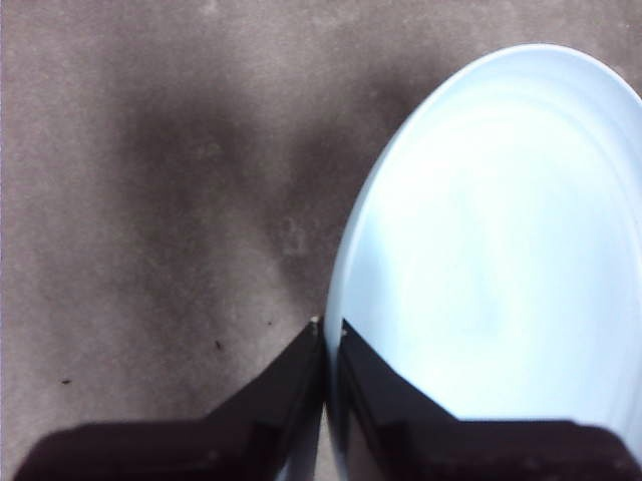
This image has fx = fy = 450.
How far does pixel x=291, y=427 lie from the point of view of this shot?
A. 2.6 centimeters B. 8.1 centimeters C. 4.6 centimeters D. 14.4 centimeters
B

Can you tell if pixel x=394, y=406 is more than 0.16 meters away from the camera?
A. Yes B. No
B

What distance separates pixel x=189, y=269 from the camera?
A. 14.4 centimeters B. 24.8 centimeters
B

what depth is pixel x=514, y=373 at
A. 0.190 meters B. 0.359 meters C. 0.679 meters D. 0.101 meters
A

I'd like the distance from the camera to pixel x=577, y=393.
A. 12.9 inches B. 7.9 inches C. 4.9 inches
B

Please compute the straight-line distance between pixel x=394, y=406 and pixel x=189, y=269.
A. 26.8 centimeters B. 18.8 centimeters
B

